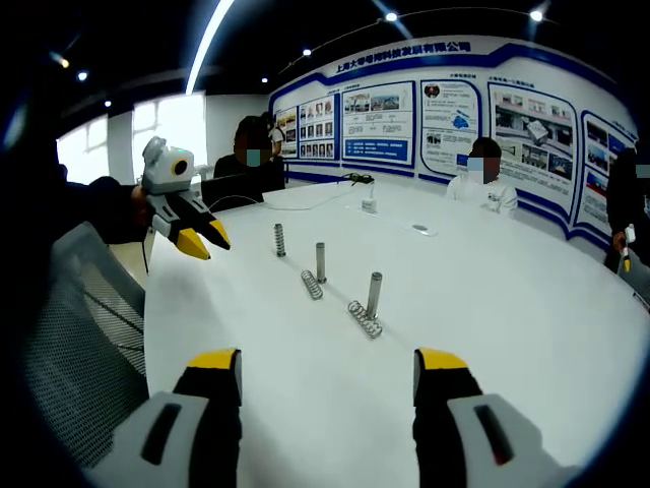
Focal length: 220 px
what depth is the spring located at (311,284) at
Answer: I'd say 28.2 centimetres.
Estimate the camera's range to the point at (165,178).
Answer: About 21.2 centimetres from the camera.
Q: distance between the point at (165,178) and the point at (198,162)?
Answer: roughly 444.0 centimetres
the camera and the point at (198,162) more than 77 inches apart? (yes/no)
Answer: yes
